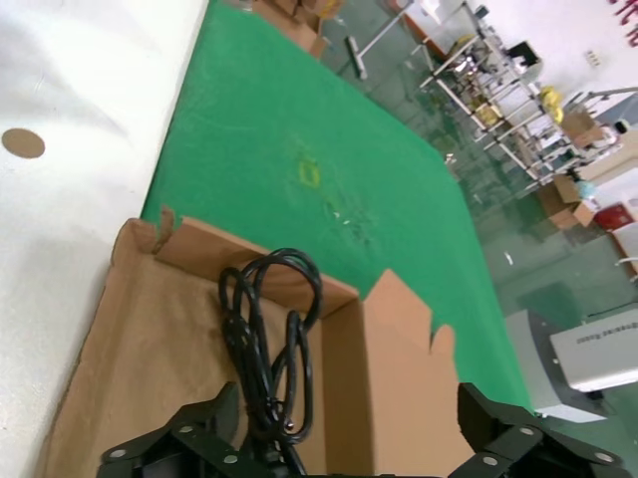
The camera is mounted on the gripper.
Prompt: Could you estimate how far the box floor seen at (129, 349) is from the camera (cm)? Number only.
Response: 25.6

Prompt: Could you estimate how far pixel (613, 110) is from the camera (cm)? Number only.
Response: 501.2

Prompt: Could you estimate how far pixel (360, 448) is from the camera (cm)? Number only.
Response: 29.8

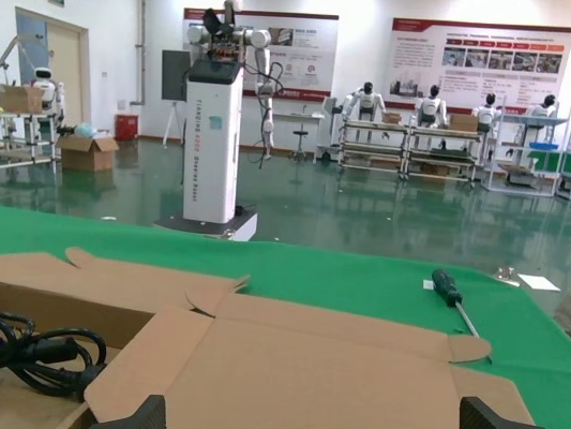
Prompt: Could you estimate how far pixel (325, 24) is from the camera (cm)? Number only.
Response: 648.0

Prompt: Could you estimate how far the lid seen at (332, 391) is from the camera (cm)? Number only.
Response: 33.6

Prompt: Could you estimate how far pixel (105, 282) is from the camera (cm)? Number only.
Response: 56.4

